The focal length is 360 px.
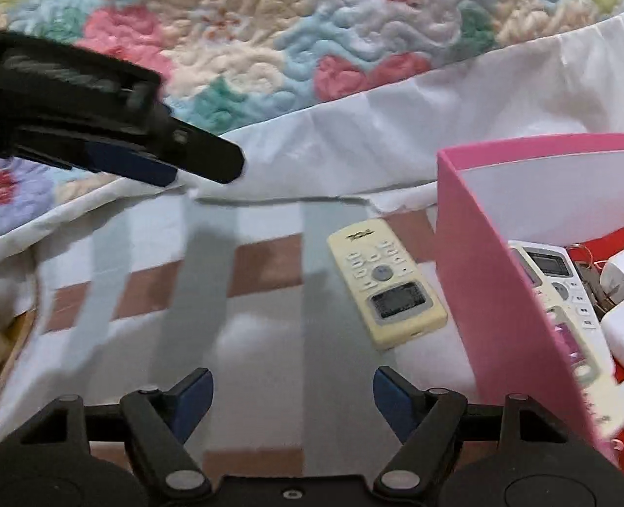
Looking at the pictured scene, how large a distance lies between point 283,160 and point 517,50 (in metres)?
0.252

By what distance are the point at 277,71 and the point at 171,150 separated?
0.215 meters

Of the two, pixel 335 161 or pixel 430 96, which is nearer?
pixel 430 96

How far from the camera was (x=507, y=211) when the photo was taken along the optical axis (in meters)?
0.228

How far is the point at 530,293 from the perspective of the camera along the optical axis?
11.3 centimetres

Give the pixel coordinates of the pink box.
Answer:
(473, 266)

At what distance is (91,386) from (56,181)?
0.237m

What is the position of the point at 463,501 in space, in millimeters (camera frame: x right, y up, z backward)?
(26, -39, -45)

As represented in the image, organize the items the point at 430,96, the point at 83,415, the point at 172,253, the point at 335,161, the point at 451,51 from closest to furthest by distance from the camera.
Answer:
1. the point at 83,415
2. the point at 451,51
3. the point at 430,96
4. the point at 335,161
5. the point at 172,253

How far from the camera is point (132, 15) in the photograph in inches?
11.13

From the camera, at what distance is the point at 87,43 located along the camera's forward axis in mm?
305

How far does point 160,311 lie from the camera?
0.317 meters

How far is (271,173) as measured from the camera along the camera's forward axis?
35.1 cm

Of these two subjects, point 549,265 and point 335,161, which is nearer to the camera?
point 549,265

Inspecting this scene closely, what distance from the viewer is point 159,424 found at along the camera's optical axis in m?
0.069

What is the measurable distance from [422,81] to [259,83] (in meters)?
0.147

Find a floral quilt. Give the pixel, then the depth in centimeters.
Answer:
[297, 26], 27.2 centimeters

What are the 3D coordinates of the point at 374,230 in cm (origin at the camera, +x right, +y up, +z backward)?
(5.3, 2.0, -30.6)

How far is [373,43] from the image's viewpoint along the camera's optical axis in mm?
267

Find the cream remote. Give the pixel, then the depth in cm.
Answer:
(387, 282), 26.0 cm
